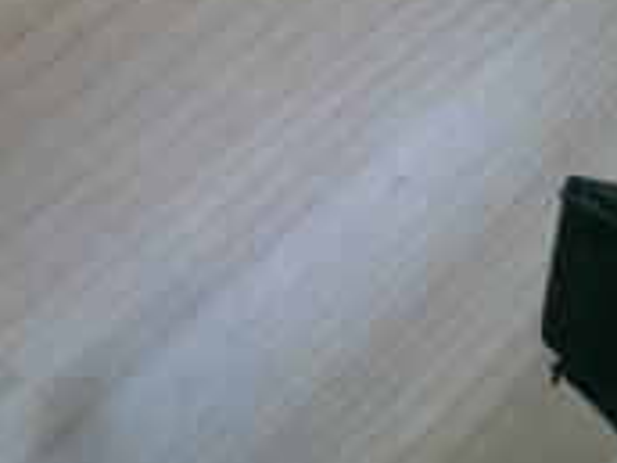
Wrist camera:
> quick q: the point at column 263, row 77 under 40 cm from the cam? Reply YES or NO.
YES
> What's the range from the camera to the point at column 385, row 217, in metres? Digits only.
0.160
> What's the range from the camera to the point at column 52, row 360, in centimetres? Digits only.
14.3
